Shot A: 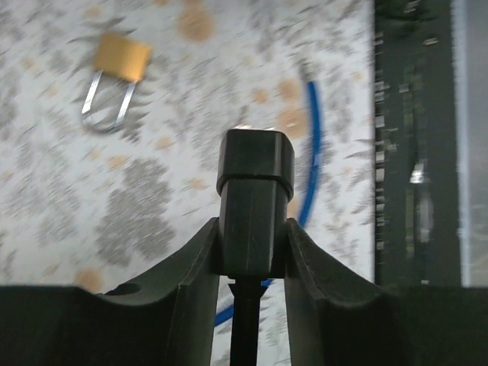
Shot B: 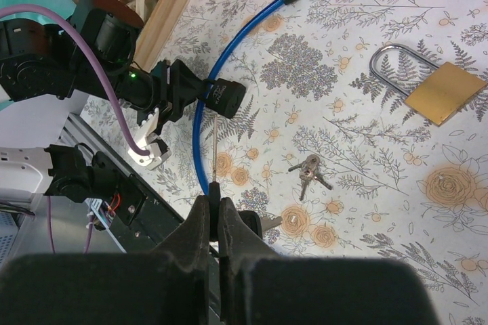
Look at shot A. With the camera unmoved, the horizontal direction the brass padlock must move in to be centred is right.
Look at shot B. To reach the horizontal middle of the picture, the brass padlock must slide left.
